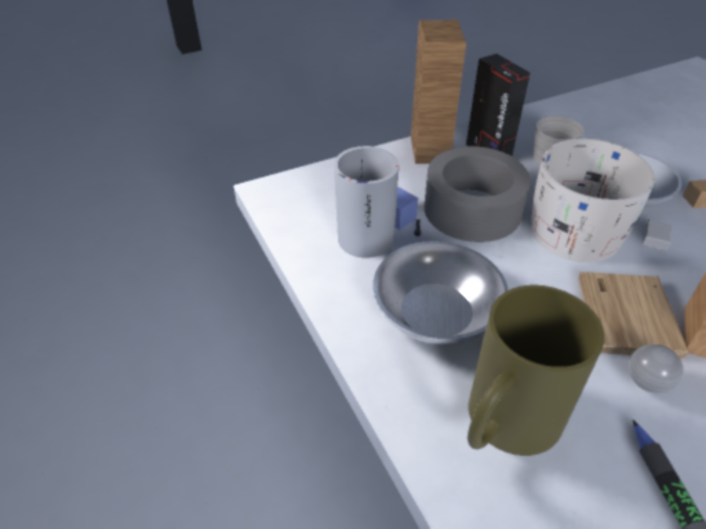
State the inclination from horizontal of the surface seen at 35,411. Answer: Approx. 0°
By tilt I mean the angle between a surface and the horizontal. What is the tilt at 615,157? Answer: Approx. 89°
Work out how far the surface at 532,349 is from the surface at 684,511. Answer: Approx. 0.146 m
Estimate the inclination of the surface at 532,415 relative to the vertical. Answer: Approx. 0°
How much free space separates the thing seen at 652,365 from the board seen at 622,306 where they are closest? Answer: Approx. 0.010 m
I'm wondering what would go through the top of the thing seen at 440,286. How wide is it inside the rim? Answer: Approx. 0.113 m
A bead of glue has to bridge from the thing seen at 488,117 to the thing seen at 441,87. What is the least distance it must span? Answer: Approx. 0.025 m
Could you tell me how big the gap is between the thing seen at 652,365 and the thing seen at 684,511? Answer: Approx. 0.030 m
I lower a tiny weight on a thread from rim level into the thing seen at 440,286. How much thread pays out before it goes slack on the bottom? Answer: Approx. 0.031 m
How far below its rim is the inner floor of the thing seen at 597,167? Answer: Approx. 0.080 m
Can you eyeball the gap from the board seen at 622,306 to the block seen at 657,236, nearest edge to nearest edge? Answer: Approx. 0.054 m
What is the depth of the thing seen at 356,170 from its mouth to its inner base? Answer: Approx. 0.087 m
